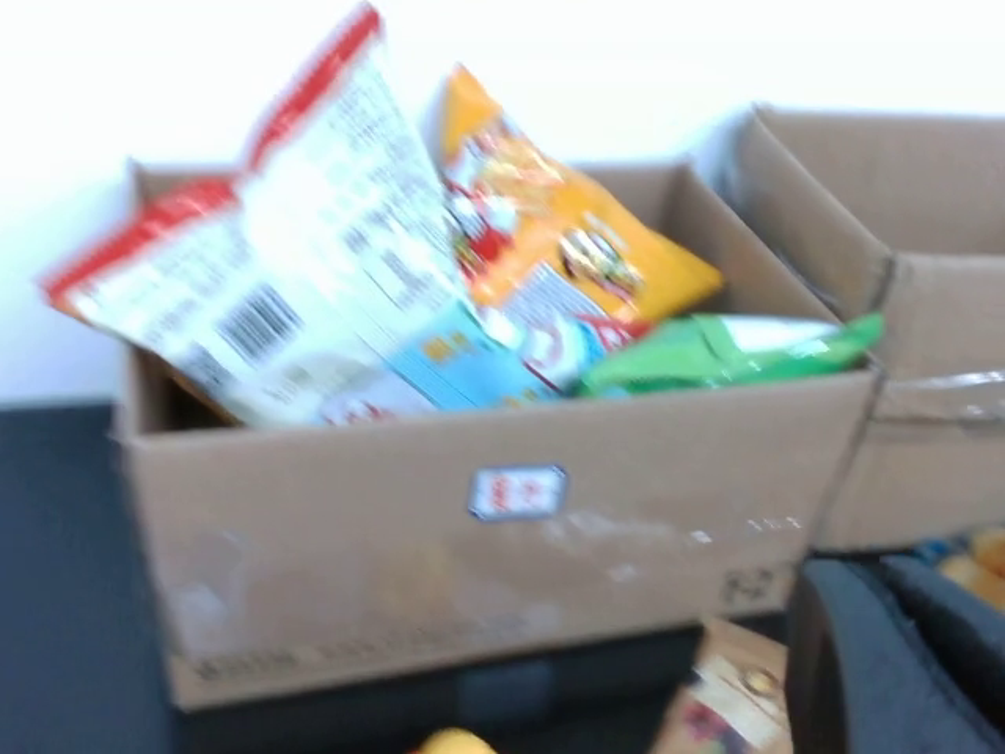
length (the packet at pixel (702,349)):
12.0 cm.
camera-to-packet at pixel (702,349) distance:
38.4 cm.
